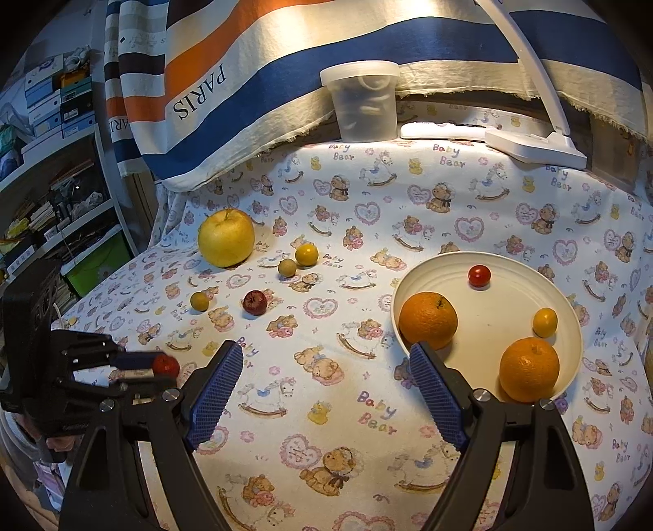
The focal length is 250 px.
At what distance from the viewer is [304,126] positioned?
0.289 m

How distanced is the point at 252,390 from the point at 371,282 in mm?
172

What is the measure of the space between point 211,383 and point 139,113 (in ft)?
1.832

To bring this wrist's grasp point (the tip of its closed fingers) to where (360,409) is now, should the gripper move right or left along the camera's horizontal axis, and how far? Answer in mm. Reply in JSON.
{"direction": "right", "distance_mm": 23}

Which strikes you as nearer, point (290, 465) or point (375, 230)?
point (290, 465)

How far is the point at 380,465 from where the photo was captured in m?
0.124

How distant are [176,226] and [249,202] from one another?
0.268m

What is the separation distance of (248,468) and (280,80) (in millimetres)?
393

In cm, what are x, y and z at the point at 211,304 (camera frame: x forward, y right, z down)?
(28.6, -14.2, 3.6)

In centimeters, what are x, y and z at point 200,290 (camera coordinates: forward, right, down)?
(31.6, -17.5, 2.0)

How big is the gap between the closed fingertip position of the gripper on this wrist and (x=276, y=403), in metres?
0.086

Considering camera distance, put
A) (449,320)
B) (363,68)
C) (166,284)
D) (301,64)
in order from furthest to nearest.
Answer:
(166,284) → (301,64) → (363,68) → (449,320)

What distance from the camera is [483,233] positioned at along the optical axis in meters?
0.246

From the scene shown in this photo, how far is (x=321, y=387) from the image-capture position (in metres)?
0.182

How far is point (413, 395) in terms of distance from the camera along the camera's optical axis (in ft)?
0.534

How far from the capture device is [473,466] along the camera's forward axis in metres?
0.041

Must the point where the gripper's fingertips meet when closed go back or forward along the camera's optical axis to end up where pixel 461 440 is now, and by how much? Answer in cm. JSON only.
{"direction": "back", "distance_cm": 7.2}

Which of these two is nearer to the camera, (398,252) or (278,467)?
(278,467)

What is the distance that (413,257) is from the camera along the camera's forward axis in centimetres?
30.2

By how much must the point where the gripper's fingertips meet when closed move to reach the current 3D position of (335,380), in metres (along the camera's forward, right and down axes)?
(0.057, 0.006, 0.046)

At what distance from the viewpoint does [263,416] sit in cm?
16.4

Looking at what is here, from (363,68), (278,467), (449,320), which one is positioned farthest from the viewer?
(363,68)

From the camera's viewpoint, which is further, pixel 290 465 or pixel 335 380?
pixel 335 380

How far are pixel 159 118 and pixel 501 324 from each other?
25.11 inches

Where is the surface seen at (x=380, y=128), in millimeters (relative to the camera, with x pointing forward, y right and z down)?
(266, 66, -182)

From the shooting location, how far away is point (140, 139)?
13.49 inches

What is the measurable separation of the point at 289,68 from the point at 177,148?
0.259 metres
